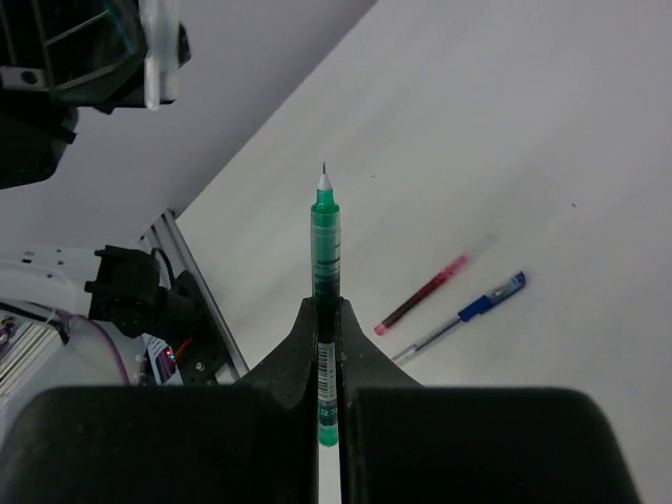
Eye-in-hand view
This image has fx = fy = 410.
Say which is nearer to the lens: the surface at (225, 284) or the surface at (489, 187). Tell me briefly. The surface at (489, 187), it seems.
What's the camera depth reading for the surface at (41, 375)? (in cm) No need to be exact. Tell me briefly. Approximately 75 centimeters.
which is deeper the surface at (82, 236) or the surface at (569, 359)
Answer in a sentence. The surface at (82, 236) is further away.
